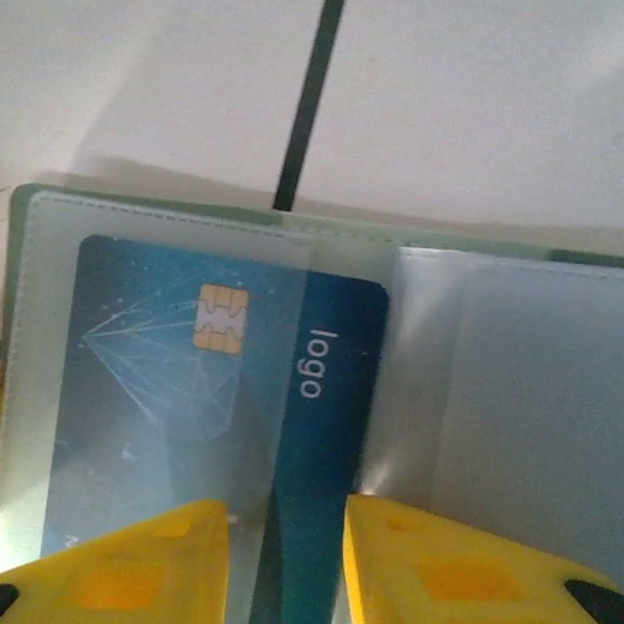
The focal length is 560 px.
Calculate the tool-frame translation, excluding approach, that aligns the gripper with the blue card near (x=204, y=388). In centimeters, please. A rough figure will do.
1 centimetre left and 2 centimetres up.
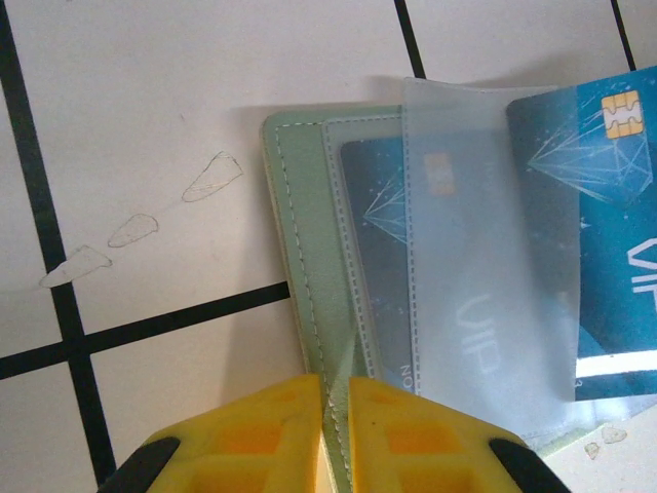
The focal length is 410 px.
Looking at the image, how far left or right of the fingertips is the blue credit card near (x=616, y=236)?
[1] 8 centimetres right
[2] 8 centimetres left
1
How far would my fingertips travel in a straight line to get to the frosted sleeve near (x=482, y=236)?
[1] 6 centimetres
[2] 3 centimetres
1
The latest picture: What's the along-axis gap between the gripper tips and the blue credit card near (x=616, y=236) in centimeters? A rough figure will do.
3 centimetres.
